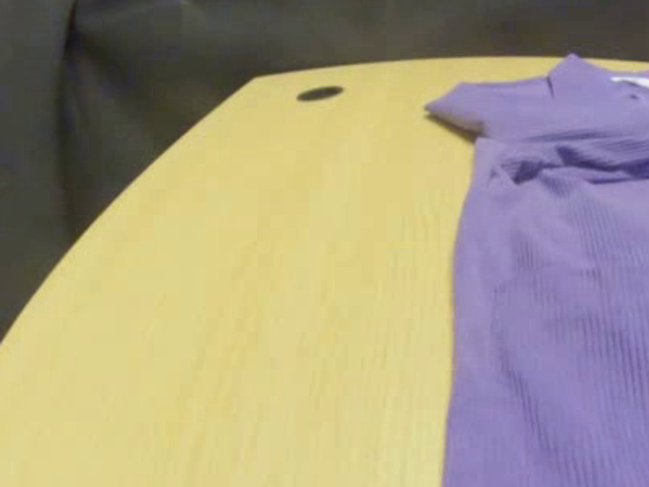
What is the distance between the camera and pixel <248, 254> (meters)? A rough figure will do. Approx. 0.35m.
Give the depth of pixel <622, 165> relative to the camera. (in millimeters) Approx. 316mm.
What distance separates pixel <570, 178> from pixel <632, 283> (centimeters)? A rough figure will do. Approx. 12cm.
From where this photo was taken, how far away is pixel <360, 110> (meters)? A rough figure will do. Approx. 0.57m.
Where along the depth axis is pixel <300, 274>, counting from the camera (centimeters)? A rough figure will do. Approx. 31cm.
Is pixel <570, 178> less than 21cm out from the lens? No.
